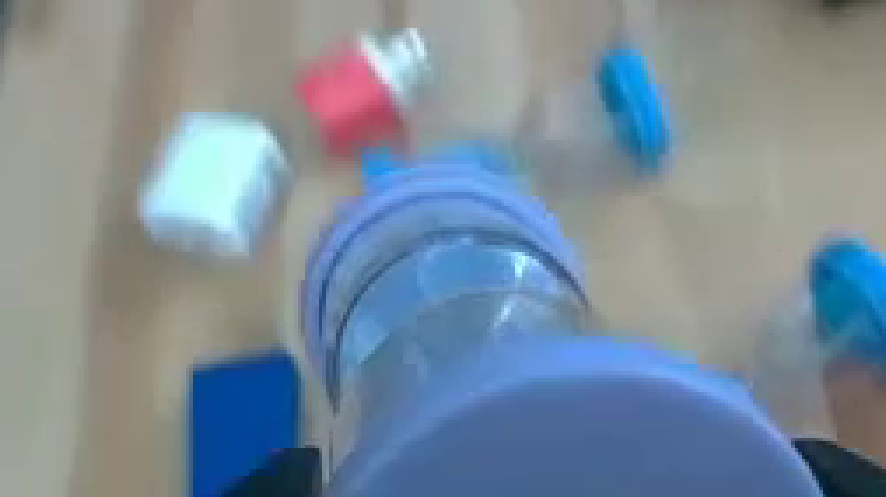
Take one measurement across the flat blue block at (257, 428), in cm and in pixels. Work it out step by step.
Real span ~ 3.8 cm
Edges: (187, 428), (299, 428)
Span in pixels = 299 - 187 = 112 px
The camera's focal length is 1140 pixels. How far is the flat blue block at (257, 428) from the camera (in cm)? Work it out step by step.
Distance from the camera = focal length * real span / span in pixels = 1140 * 3.8 / 112 = 38.7 cm
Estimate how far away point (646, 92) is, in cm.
37.7
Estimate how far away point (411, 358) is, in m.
0.10
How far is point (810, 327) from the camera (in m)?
0.36
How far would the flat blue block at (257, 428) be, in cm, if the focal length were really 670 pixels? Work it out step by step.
Distance from the camera = focal length * real span / span in pixels = 670 * 3.8 / 112 = 22.7 cm
